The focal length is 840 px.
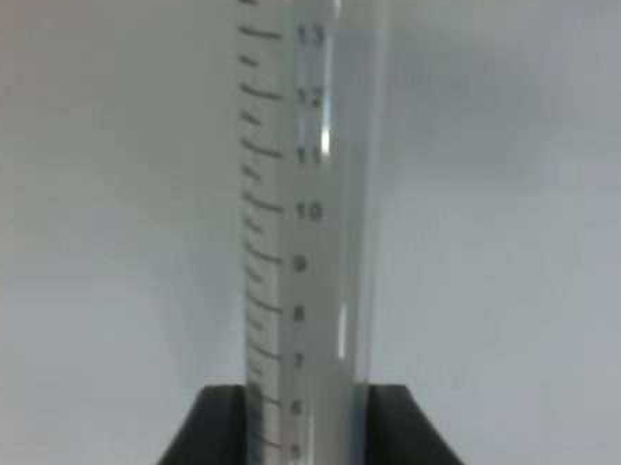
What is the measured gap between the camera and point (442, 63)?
0.163 metres

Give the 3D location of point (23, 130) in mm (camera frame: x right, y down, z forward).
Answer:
(-57, -20, 165)

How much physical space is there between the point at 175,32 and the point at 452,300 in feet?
0.256

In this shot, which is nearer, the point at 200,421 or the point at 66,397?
the point at 200,421

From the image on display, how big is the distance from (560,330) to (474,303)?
19mm

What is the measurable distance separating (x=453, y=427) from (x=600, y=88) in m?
0.077

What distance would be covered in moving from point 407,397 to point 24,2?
0.104 m

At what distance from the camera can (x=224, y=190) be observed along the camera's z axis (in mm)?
169

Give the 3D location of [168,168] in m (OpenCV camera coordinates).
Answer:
(-0.029, -0.013, 0.168)

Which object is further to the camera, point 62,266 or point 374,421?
point 62,266

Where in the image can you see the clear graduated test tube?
(307, 175)

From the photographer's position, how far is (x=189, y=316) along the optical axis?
177 mm

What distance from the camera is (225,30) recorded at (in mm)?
160

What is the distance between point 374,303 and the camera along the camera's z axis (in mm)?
175

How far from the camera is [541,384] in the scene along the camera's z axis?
0.183 metres

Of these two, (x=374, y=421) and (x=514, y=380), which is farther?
(x=514, y=380)

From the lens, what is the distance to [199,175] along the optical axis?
0.168 m

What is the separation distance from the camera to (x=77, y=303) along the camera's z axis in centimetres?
17.6
